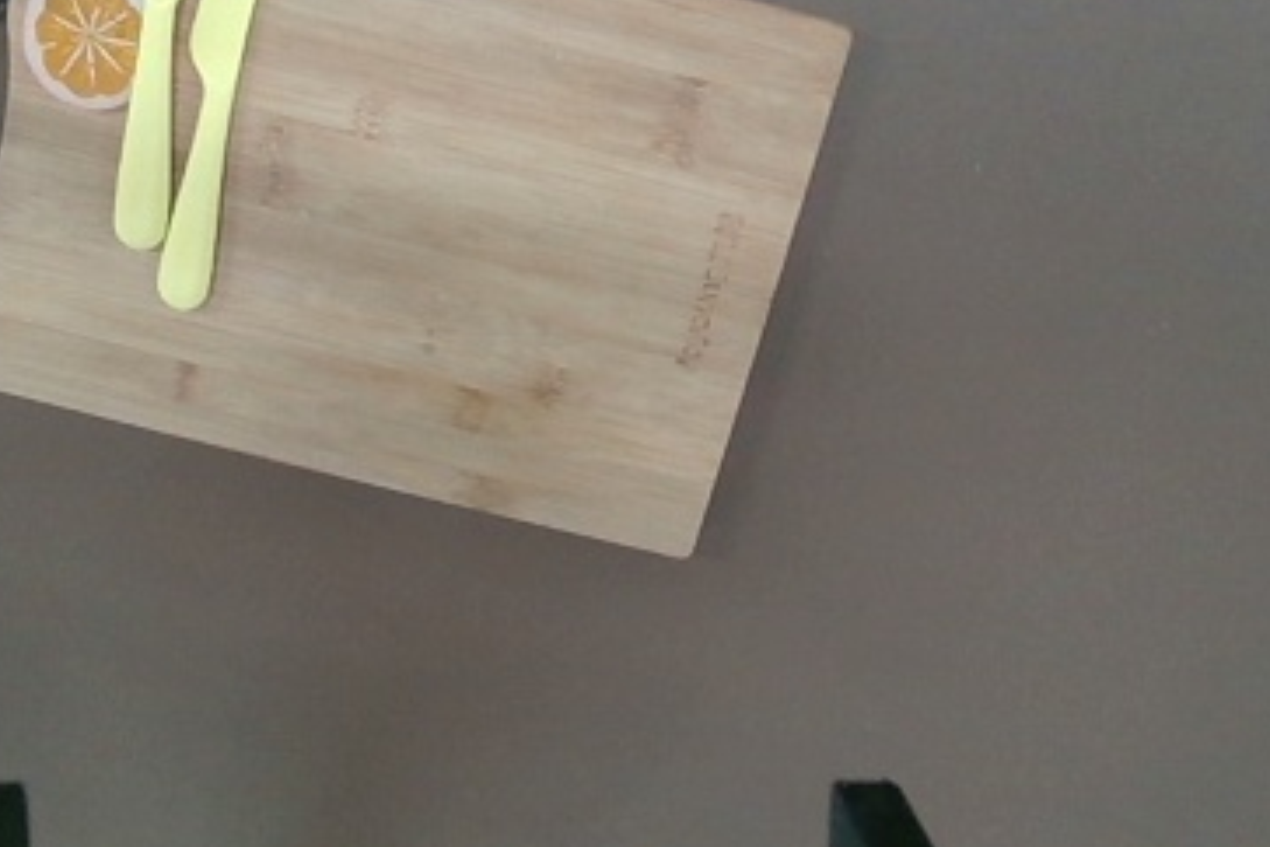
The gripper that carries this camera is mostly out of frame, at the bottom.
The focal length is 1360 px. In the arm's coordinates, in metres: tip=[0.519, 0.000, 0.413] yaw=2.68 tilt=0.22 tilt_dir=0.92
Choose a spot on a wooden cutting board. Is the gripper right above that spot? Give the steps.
Wooden cutting board: at (519, 162)
Spot straight below the gripper: (532, 155)
Error right in the image ≈ -0.005 m
Error up in the image ≈ -0.004 m
Image right, in the arm's axes = (cos(yaw), sin(yaw)) = (cos(2.68), sin(2.68)) = (-0.895, 0.445)
Image up, in the arm's axes = (-sin(yaw), cos(yaw)) = (-0.445, -0.895)
Move = error right * image right + error up * image up = -0.005 * (-0.895, 0.445) + (-0.004) * (-0.445, -0.895) = (0.006, 0.001) m
Goal = tip + move = (0.519, 0.000) + (0.006, 0.001) = (0.525, 0.001) m
Length of the move = sqrt(0.006^2 + 0.001^2) = 0.006 m
Lined up (within 0.02 m)? 0.006 < 0.02, so yes
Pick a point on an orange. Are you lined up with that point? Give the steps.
Orange: at (82, 12)
Spot straight below the gripper: (532, 155)
Error right in the image ≈ -0.178 m
Error up in the image ≈ 0.060 m
Image right, in the arm's axes = (cos(yaw), sin(yaw)) = (cos(2.68), sin(2.68)) = (-0.895, 0.445)
Image up, in the arm's axes = (-sin(yaw), cos(yaw)) = (-0.445, -0.895)
Move = error right * image right + error up * image up = -0.178 * (-0.895, 0.445) + 0.060 * (-0.445, -0.895) = (0.133, -0.133) m
Goal = tip + move = (0.519, 0.000) + (0.133, -0.133) = (0.652, -0.133) m
Length of the move = sqrt(0.133^2 + (-0.133)^2) = 0.188 m
Lined up (within 0.02 m)? 0.188 >= 0.02, so no
